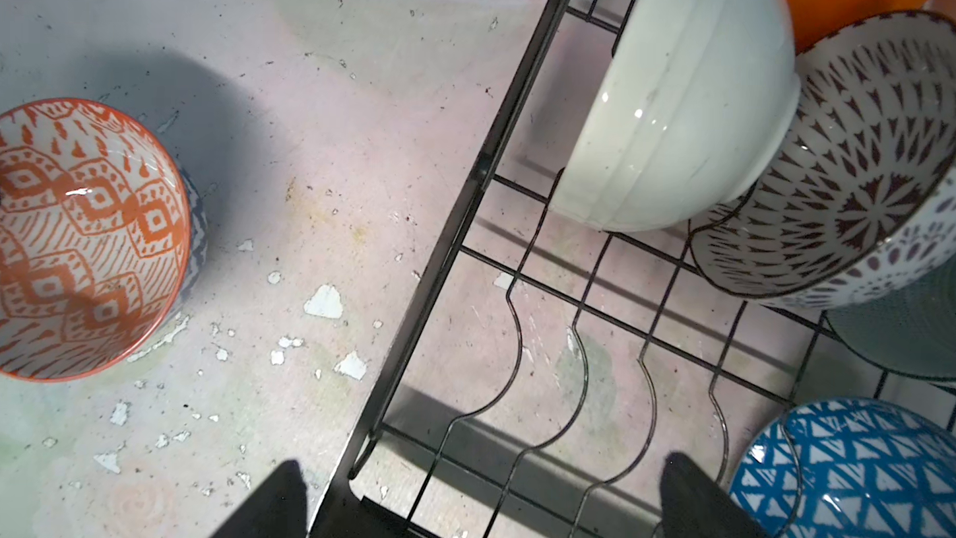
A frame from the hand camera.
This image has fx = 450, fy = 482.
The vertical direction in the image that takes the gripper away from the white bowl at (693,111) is down.
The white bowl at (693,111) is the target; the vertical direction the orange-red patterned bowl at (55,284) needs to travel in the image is up.
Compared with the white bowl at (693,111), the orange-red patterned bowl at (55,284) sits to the left in the photo.
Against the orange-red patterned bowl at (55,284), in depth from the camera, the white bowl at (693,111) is closer.
